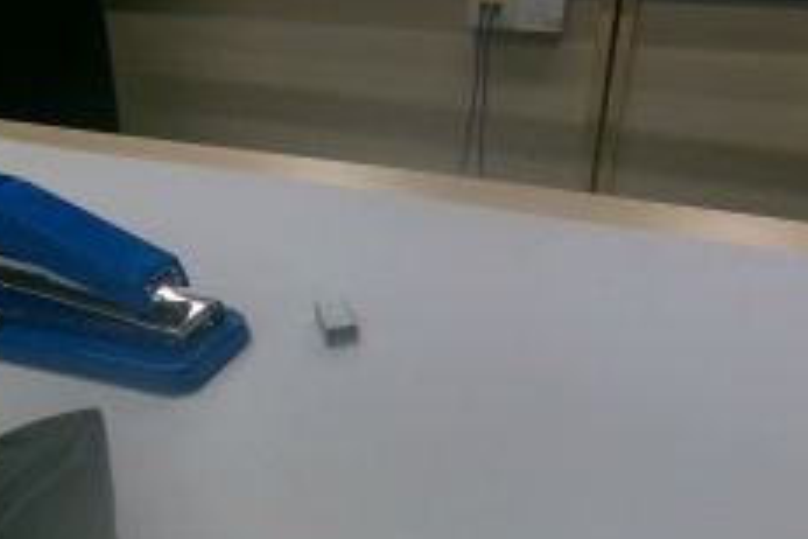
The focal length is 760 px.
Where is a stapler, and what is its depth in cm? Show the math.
Location: (61, 295)
Opposite edges: (50, 367), (87, 210)
Size in pixels = √((87 - 50)² + (367 - 210)²) = 161 px
Actual size ≈ 5.9 cm
Depth = focal length × actual size / size in pixels = 760 × 5.9 / 161 = 27.9 cm
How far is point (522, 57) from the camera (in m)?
1.382
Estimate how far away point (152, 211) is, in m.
0.407
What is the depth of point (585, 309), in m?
0.318
